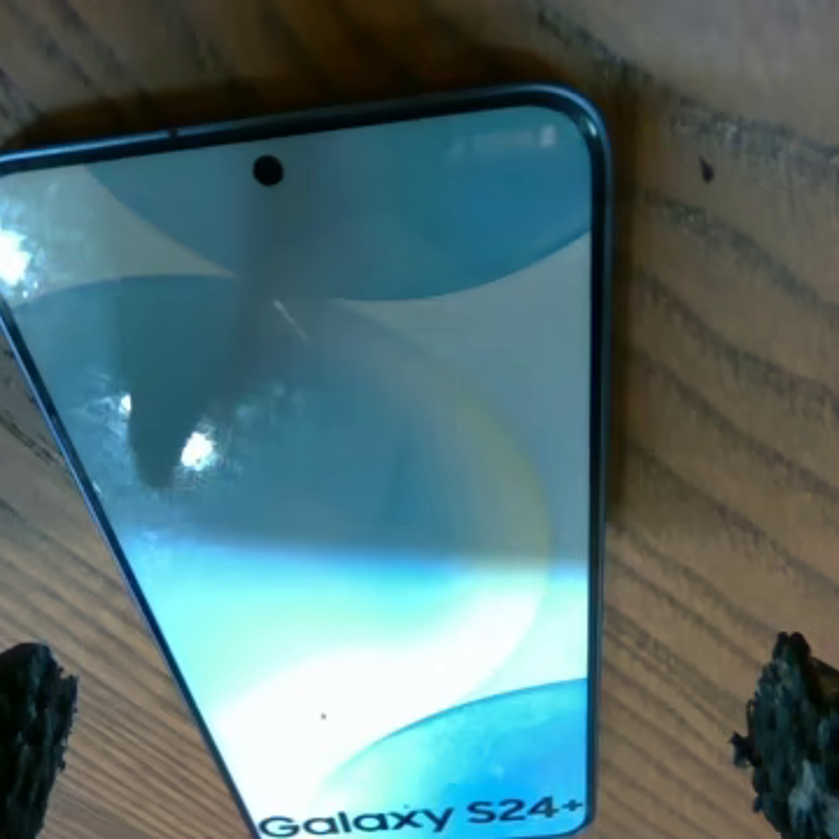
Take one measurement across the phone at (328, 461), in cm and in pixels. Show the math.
Physical span ≈ 7.5 cm
Endpoints: (68, 461), (602, 461)
Span in the image = 602 − 68 = 534 px
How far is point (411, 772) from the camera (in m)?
0.152
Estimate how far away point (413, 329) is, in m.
0.095
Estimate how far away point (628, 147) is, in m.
0.094
